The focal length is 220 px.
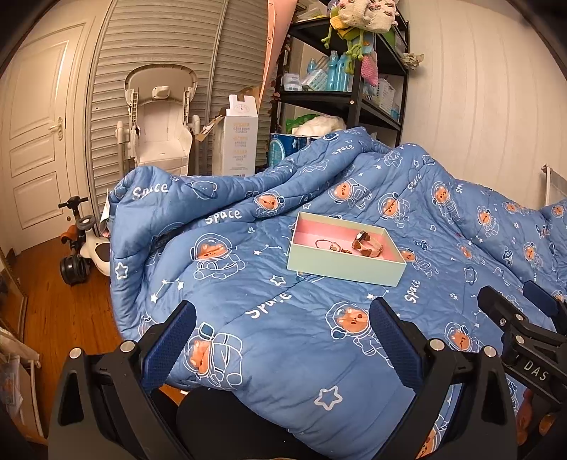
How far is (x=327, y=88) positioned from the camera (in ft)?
2.723

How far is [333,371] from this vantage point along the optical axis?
189 millimetres

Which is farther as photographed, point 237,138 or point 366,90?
point 366,90

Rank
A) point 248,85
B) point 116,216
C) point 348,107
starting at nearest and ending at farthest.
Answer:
point 116,216
point 348,107
point 248,85

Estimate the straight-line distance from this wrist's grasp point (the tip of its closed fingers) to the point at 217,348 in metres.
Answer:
0.139

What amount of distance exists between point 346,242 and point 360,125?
139.9 cm

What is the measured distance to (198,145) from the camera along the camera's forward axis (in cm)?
125.3

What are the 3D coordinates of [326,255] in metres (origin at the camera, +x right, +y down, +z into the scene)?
(0.067, 0.027, 0.330)

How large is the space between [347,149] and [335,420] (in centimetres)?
62.8

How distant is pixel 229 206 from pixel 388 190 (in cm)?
41.4

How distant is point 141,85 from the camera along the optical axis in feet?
2.696

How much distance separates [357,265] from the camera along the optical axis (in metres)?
0.329

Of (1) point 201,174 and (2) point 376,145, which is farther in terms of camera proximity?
(1) point 201,174

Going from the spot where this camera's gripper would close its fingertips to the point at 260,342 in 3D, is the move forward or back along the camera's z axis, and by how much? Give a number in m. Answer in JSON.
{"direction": "forward", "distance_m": 0.084}

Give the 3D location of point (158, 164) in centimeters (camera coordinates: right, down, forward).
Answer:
(-68.7, -41.0, 101.3)

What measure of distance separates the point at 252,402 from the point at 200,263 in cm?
21.2

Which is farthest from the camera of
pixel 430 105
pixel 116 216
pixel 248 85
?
pixel 248 85

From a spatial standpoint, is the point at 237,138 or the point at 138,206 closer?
the point at 138,206

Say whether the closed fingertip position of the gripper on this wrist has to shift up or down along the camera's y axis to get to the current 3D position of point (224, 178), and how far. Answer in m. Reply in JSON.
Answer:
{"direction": "up", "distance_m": 0.158}

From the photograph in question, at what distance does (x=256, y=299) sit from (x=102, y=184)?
1370 millimetres

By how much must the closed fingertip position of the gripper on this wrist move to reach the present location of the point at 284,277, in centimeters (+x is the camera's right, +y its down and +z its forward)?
(0.2, 2.5, 19.8)

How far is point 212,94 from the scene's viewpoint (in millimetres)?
1277

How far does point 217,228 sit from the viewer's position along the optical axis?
0.379 metres

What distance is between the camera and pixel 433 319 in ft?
0.876

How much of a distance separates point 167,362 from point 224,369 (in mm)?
153

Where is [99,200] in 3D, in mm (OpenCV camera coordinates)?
(-1174, -242, 1004)

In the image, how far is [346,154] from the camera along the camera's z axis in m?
0.575
